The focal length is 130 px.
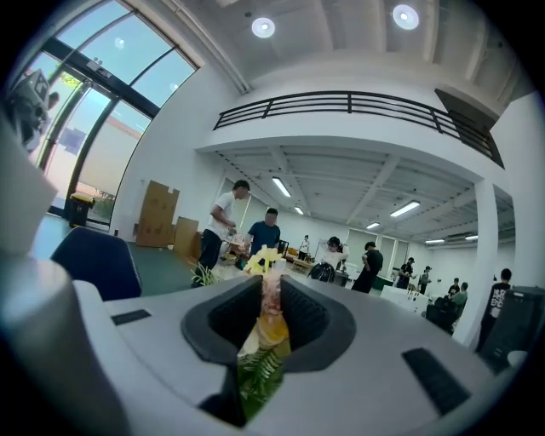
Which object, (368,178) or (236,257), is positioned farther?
(236,257)

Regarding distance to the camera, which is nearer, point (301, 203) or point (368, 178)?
point (368, 178)

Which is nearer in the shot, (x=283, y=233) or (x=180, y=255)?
(x=180, y=255)

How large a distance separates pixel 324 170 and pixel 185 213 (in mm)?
3514

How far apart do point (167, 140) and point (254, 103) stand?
2.109m

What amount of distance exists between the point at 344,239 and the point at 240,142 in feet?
16.104

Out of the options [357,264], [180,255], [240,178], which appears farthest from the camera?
[357,264]

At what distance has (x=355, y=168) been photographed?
2167 millimetres

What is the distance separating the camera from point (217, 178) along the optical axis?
356.8cm

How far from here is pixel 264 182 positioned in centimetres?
462.3

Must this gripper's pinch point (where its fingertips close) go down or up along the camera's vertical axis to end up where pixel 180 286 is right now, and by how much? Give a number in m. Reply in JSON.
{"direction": "down", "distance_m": 0.920}

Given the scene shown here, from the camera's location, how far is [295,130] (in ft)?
5.257

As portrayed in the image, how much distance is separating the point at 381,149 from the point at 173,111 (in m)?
3.879

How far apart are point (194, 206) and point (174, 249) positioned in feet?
3.964

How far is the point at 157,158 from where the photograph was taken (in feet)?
6.722

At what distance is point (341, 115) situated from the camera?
1.366m

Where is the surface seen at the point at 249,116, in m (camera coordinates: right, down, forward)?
(-0.494, -2.193, 2.421)

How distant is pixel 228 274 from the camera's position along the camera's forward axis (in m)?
2.859

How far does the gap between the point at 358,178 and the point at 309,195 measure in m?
2.040

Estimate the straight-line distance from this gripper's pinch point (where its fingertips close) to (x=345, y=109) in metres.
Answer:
2.514

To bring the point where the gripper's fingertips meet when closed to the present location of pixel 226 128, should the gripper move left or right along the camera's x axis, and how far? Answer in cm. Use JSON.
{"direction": "left", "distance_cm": 93.7}

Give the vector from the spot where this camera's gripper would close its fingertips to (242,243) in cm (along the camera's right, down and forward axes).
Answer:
(-97.4, 89.3, 398.8)

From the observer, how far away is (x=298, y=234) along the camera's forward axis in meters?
5.425

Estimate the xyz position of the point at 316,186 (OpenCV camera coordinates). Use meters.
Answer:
(1.261, -0.832, 3.523)

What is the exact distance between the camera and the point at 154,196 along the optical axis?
2.020m

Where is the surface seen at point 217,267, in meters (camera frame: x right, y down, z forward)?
(-1.412, 1.364, 3.045)

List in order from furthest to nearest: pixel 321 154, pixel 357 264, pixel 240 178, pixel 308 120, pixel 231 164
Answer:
pixel 357 264 > pixel 240 178 > pixel 231 164 > pixel 321 154 > pixel 308 120
